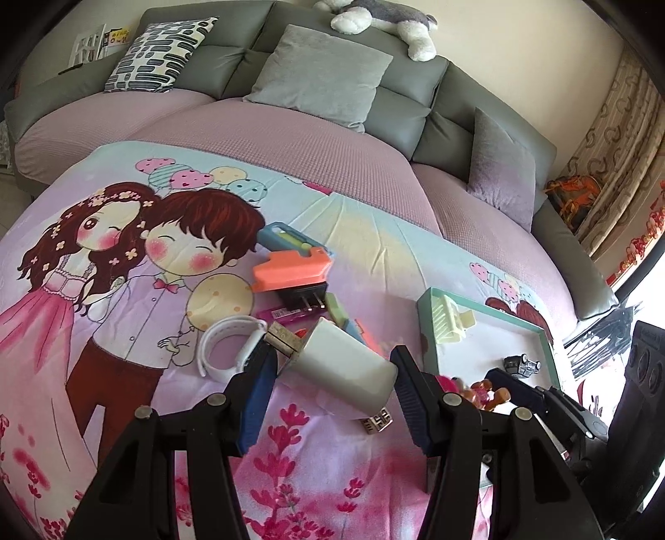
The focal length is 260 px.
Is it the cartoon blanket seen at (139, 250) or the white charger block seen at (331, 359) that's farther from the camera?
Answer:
the cartoon blanket
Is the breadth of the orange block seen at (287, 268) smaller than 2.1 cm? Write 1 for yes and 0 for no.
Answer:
0
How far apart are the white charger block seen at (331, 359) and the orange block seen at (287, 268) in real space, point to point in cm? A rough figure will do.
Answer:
~12 cm
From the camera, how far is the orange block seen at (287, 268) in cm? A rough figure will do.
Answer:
~20 cm
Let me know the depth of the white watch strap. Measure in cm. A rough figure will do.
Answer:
~20 cm
